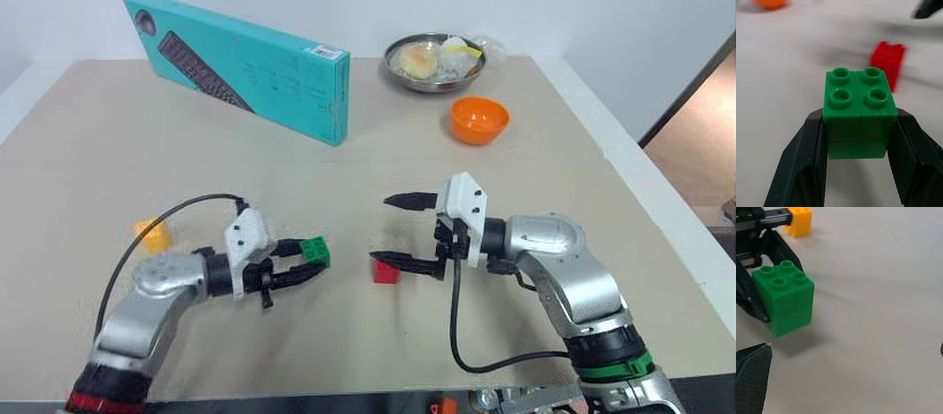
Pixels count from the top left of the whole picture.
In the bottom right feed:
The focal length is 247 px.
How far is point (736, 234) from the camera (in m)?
0.18
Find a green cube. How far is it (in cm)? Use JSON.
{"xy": [782, 297], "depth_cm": 15.9}
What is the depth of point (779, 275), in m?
0.17
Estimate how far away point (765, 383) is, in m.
0.09
